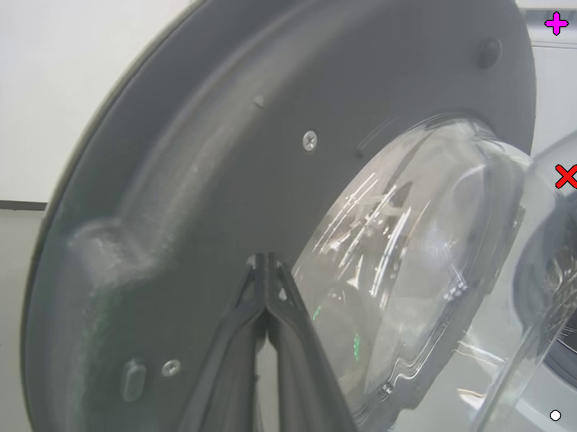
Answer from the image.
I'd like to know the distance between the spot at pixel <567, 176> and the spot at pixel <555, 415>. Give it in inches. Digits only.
13.2
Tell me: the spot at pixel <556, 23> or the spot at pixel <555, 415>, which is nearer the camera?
spot at pixel <556, 23>
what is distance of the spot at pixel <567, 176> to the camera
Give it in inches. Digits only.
13.3
